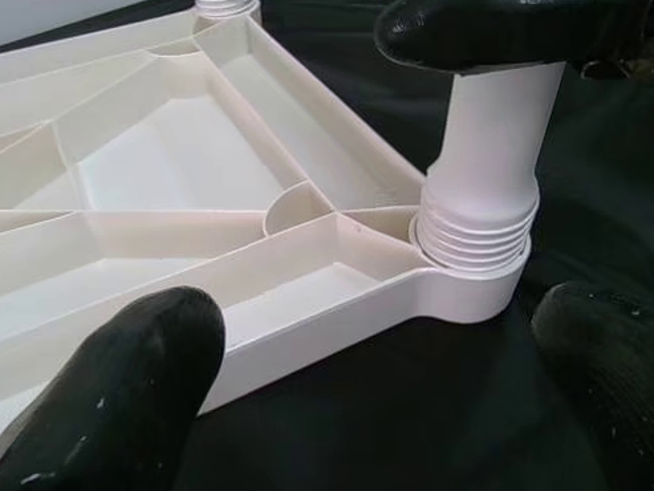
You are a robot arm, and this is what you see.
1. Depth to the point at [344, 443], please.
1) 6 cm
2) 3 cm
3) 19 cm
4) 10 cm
3) 19 cm
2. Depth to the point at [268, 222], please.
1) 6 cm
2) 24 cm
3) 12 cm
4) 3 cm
2) 24 cm
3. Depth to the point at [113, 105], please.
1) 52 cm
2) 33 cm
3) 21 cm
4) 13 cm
2) 33 cm
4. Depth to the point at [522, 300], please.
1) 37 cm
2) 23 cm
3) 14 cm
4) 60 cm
2) 23 cm
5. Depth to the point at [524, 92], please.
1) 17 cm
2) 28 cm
1) 17 cm
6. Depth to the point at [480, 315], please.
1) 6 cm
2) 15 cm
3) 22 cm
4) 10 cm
3) 22 cm
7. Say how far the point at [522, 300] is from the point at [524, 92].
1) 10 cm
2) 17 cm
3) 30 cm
1) 10 cm
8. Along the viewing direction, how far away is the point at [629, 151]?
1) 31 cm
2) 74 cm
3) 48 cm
1) 31 cm
